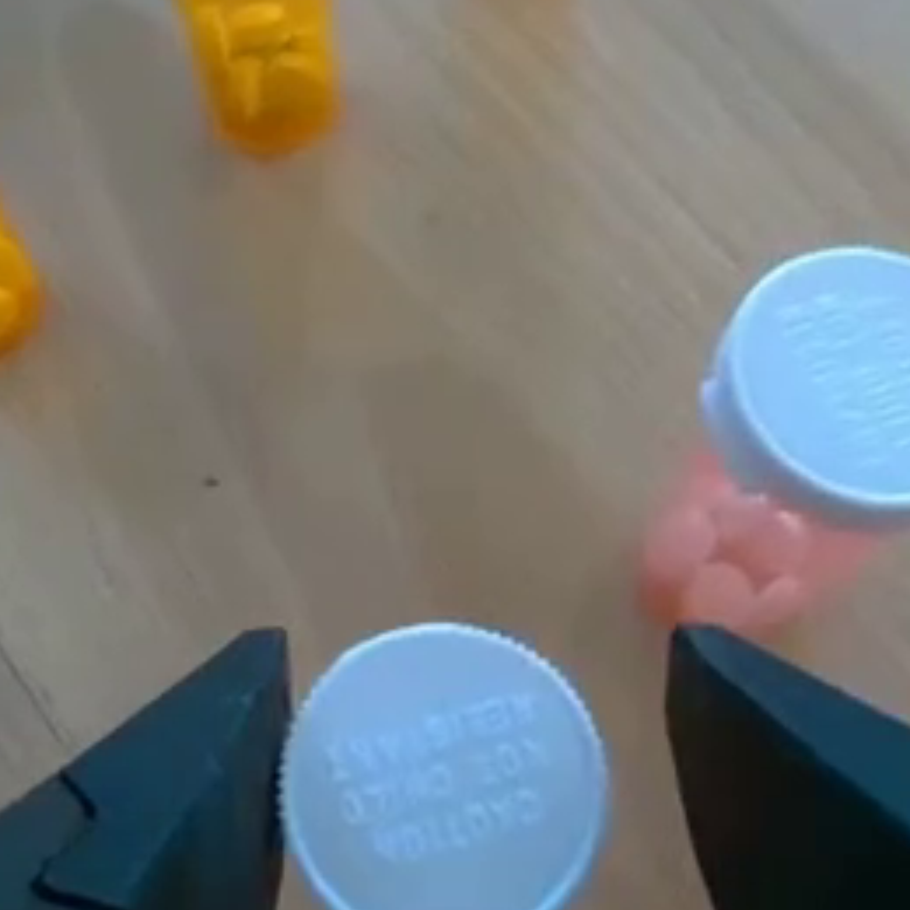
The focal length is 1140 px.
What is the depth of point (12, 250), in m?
0.17
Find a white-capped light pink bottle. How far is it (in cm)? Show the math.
Pixel: (442, 789)
Edges: (285, 791), (607, 791)
Span in the image = 607 − 285 = 322 px
True span ≈ 2.5 cm
Distance = focal length × true span ÷ span in the image = 1140 × 2.5 ÷ 322 = 8.9 cm
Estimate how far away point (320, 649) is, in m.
0.16
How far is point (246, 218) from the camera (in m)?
0.18
